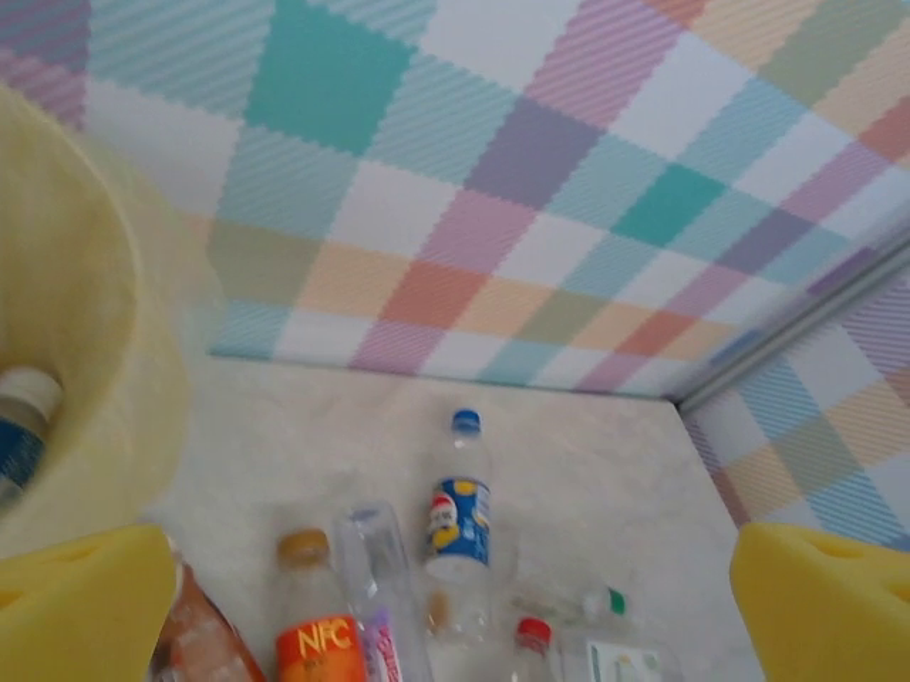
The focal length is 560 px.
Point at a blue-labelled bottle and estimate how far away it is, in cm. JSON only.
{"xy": [459, 503], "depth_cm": 51.2}
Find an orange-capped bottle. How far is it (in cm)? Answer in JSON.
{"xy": [317, 645], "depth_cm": 38.0}
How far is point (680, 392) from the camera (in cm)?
92.6
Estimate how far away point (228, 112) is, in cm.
36.1
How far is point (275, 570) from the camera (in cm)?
45.1
